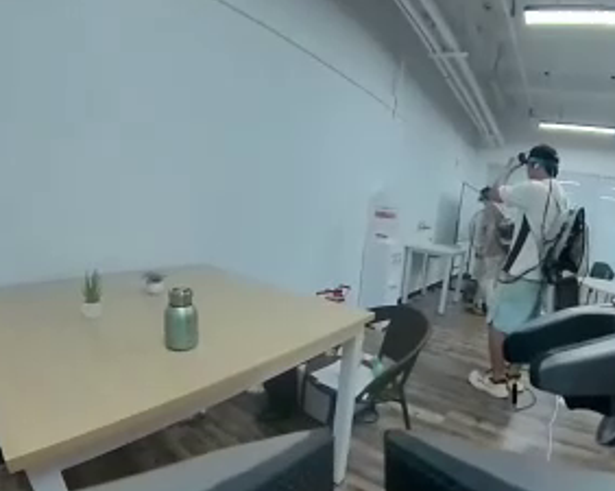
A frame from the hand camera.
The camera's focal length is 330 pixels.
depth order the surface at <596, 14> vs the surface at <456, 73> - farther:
The surface at <456, 73>
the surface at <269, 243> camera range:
7.2 feet
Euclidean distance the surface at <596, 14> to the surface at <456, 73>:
5.7 feet
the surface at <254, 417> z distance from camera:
5.6 feet
